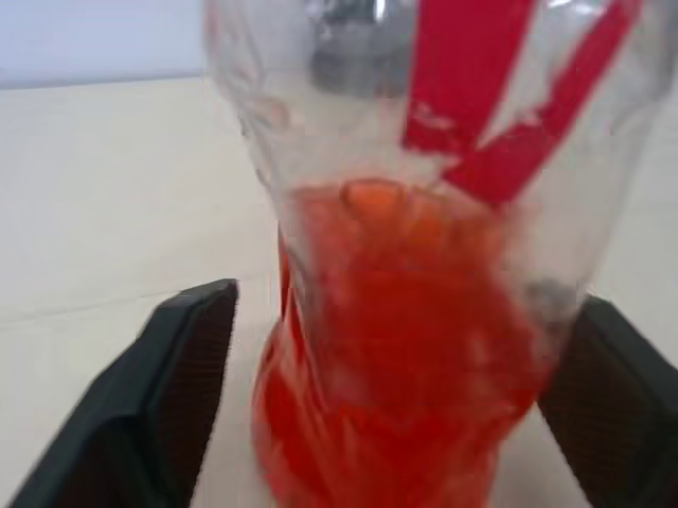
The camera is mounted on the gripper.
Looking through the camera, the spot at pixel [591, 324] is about 7.4 centimetres away.
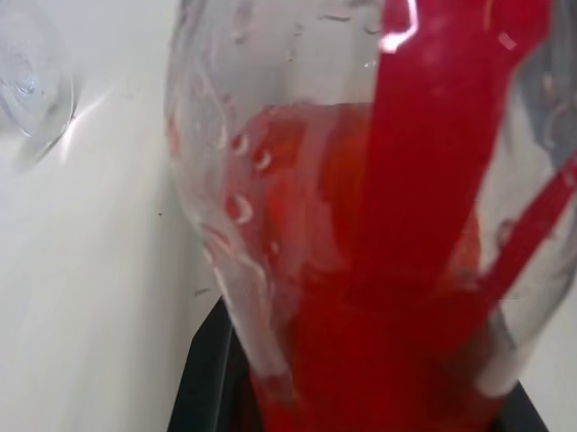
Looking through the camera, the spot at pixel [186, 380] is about 6.4 centimetres away.
